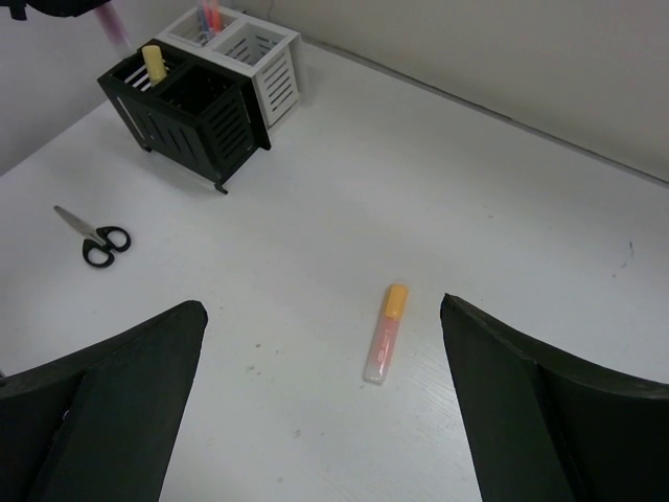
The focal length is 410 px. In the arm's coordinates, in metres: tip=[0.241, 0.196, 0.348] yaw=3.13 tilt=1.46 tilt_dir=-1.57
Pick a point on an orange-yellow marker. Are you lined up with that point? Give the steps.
Orange-yellow marker: at (395, 298)
Going straight down, the gripper lands at: (354, 448)
Error right in the image: about 0.053 m
Error up in the image: about 0.157 m
Image right, in the arm's axes = (cos(yaw), sin(yaw)) = (cos(3.13), sin(3.13)) = (-1.000, 0.012)
Image up, in the arm's axes = (-sin(yaw), cos(yaw)) = (-0.012, -1.000)
Move = error right * image right + error up * image up = 0.053 * (-1.000, 0.012) + 0.157 * (-0.012, -1.000) = (-0.055, -0.156) m
Target = tip + move = (0.241, 0.196) + (-0.055, -0.156) = (0.186, 0.040) m
Length of the move = sqrt((-0.055)^2 + (-0.156)^2) = 0.165 m
Lined up (within 0.02 m)? 0.165 >= 0.02, so no
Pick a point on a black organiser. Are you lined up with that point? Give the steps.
Black organiser: at (201, 117)
Going straight down, the gripper lands at: (354, 448)
Error right in the image: about -0.170 m
Error up in the image: about 0.346 m
Image right, in the arm's axes = (cos(yaw), sin(yaw)) = (cos(3.13), sin(3.13)) = (-1.000, 0.012)
Image up, in the arm's axes = (-sin(yaw), cos(yaw)) = (-0.012, -1.000)
Move = error right * image right + error up * image up = -0.170 * (-1.000, 0.012) + 0.346 * (-0.012, -1.000) = (0.166, -0.348) m
Target = tip + move = (0.241, 0.196) + (0.166, -0.348) = (0.407, -0.152) m
Length of the move = sqrt(0.166^2 + (-0.348)^2) = 0.386 m
Lined up (within 0.02 m)? 0.386 >= 0.02, so no
